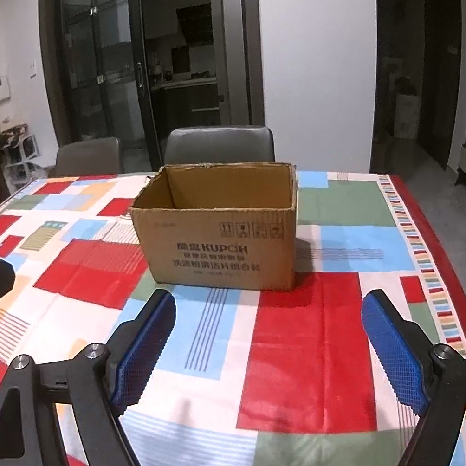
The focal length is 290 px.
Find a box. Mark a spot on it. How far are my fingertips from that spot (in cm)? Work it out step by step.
Where the fingertips would meet: pixel (271, 291), depth ≈ 12.9 cm
Box: pixel (209, 224), depth ≈ 36.6 cm
Forward = object depth - fingertip depth = 36.6 - 12.9 = 23.7 cm
Right of the fingertips ≈ -7.8 cm
Down from the fingertips ≈ -2.0 cm
Total distance = sqrt(forward^2 + right^2 + down^2) = sqrt(23.7^2 + (-7.8)^2 + (-2.0)^2) = 25.0 cm
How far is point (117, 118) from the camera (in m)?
1.684
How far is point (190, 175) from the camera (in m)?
0.490
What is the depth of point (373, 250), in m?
0.499
